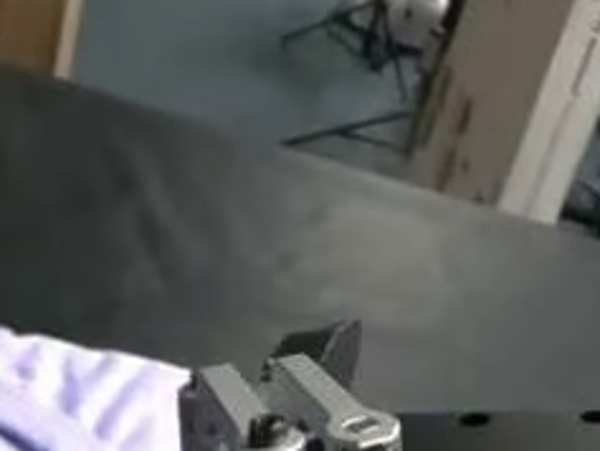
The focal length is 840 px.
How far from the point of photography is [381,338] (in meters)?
0.456

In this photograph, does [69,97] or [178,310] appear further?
[69,97]

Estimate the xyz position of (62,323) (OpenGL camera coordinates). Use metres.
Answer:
(-0.102, -0.042, -0.408)

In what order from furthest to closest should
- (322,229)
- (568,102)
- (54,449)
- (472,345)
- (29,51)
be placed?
(568,102) → (29,51) → (322,229) → (472,345) → (54,449)

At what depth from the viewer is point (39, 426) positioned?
0.345m

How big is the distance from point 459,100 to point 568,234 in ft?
3.884

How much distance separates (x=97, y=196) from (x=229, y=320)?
0.119m

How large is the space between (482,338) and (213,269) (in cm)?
15.5

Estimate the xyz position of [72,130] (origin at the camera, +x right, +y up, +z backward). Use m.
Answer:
(-0.138, 0.061, -0.560)

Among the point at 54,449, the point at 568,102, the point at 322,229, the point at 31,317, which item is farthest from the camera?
the point at 568,102

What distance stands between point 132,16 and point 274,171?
8.963ft

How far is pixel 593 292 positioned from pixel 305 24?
3.279m

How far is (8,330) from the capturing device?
395 mm

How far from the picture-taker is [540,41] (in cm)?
133.7

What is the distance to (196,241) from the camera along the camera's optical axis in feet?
1.608

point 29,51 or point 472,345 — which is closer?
point 472,345

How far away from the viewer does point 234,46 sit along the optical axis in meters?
3.182

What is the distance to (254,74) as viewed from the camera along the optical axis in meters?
3.014

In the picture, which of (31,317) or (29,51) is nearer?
(31,317)

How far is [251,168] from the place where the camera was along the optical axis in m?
0.581

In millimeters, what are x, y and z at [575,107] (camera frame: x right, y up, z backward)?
(447, 189, -1294)

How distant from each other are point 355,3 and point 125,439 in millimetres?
3710

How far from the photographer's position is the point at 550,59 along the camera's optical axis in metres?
1.267
